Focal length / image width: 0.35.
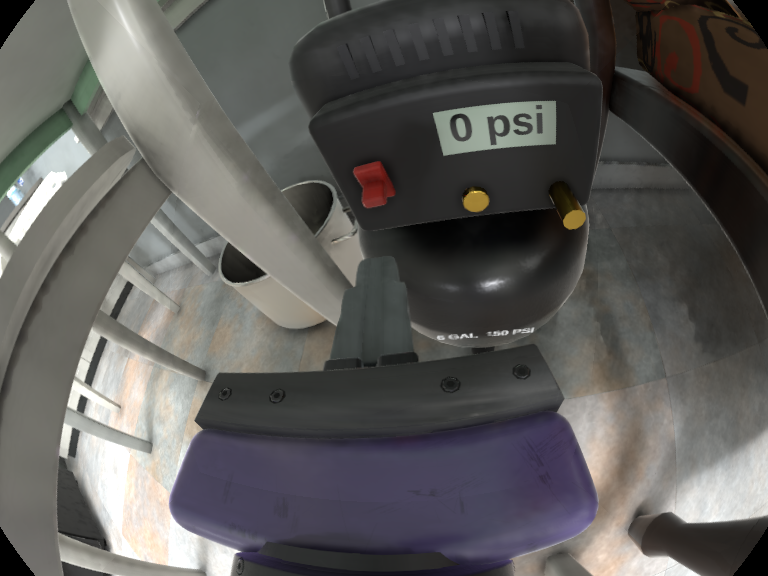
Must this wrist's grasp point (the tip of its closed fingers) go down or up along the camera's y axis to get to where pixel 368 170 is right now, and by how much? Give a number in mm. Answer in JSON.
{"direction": "up", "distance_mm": 64}

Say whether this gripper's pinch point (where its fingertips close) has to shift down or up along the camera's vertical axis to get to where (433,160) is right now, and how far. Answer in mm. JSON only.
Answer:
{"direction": "up", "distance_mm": 71}

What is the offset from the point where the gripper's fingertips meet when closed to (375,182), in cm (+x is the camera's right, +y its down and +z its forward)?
(-0.3, -5.9, 0.4)

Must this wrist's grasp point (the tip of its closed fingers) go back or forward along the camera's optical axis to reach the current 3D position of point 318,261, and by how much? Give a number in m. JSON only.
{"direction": "forward", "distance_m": 0.060}

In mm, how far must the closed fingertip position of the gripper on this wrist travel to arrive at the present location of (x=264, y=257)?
96

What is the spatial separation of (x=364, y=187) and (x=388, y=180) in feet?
0.051

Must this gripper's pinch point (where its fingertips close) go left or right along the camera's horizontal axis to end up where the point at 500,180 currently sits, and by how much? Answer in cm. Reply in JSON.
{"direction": "right", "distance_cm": 7.6}

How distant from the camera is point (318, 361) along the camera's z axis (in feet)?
1.496

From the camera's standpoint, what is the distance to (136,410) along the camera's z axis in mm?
544

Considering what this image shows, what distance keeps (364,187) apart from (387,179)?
0.015 metres

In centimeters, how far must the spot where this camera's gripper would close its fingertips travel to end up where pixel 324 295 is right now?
10.1

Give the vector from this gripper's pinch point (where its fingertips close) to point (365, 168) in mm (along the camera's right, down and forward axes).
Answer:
(-9, -65, -4)

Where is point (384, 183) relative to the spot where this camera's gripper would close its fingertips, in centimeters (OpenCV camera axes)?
(0.2, -5.8, 0.4)

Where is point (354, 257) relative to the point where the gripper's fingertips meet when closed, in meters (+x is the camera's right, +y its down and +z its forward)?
(-0.051, -0.050, 0.335)

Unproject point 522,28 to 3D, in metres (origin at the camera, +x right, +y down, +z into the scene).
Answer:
(0.081, -0.152, 0.092)

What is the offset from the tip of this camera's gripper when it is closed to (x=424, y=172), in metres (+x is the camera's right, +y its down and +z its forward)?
(0.027, -0.066, 0.004)

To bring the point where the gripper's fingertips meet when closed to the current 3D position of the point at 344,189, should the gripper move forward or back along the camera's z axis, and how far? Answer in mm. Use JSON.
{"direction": "forward", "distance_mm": 22}

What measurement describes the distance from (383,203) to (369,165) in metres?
0.024

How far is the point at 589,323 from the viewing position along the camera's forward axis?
1.089 ft

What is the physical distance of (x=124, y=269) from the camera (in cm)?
54.9
